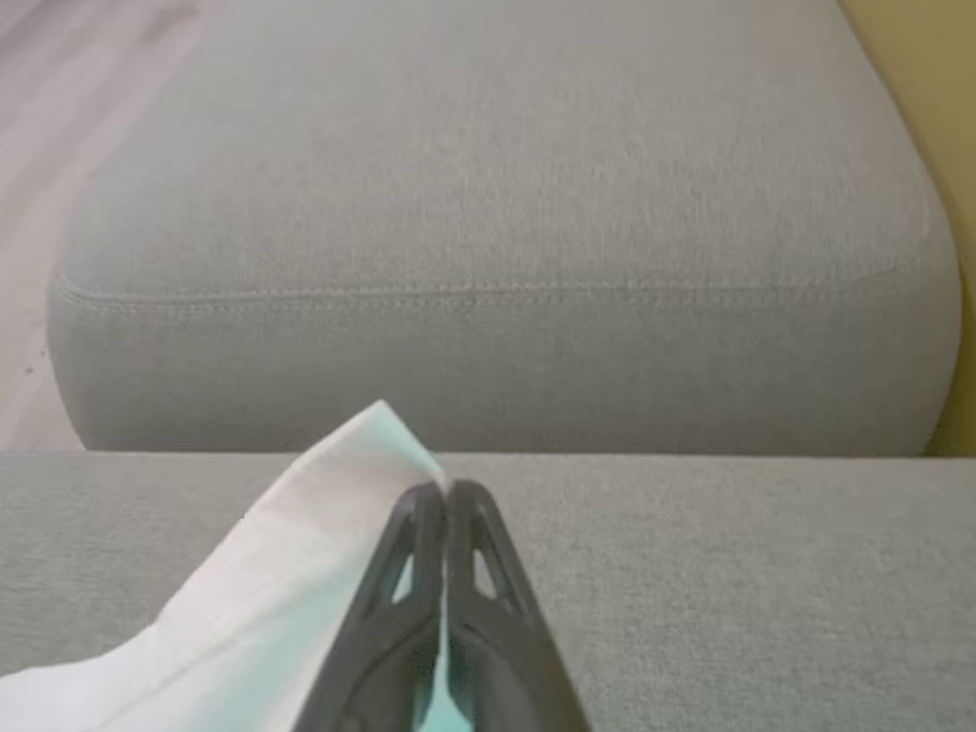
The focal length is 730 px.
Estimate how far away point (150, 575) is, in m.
0.253
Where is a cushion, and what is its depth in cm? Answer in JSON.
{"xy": [510, 190], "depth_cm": 41.8}
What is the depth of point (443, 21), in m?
0.546
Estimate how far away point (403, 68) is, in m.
0.506
